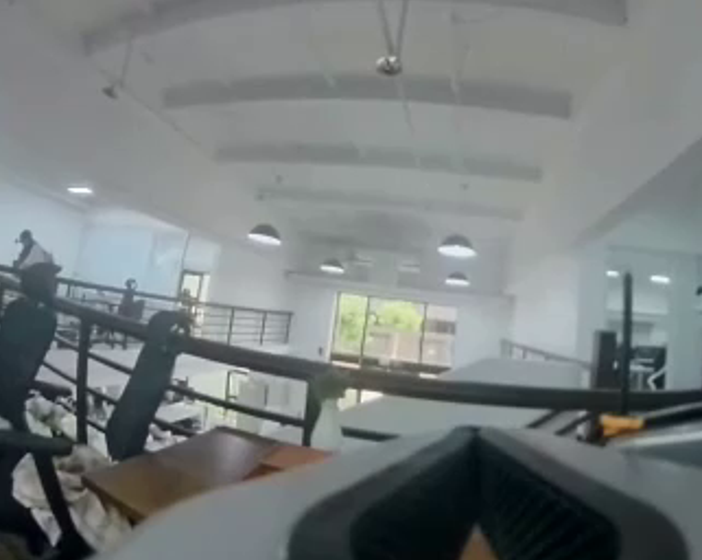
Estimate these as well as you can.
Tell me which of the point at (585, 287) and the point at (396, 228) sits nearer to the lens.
the point at (585, 287)
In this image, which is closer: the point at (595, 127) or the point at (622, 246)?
Should be the point at (595, 127).
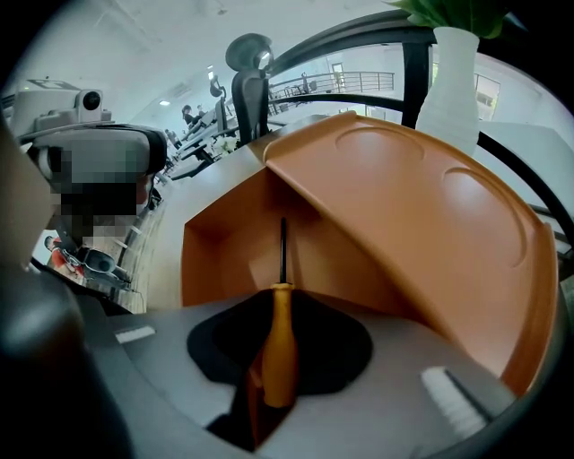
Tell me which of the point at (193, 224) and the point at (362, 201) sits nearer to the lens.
the point at (362, 201)
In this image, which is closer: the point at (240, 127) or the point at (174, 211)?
Should be the point at (174, 211).
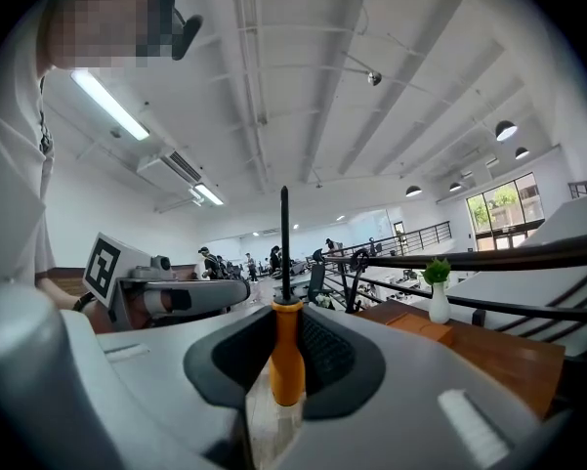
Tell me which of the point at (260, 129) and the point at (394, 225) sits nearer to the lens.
the point at (260, 129)
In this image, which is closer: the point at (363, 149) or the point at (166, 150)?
Should be the point at (166, 150).
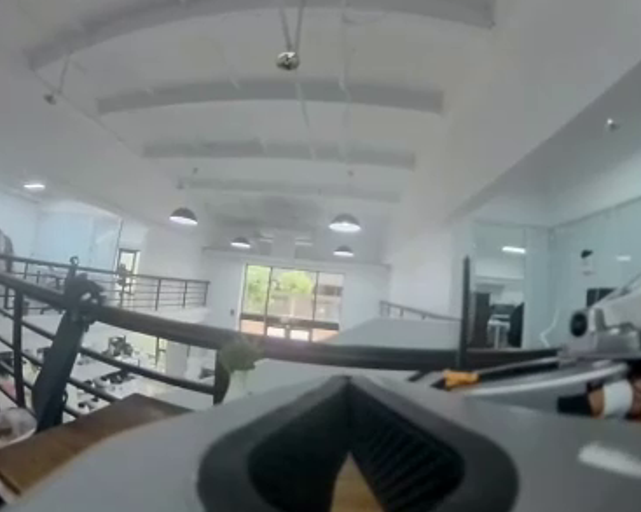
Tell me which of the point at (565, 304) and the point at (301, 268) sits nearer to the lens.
the point at (565, 304)
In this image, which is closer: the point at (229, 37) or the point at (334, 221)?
Should be the point at (229, 37).
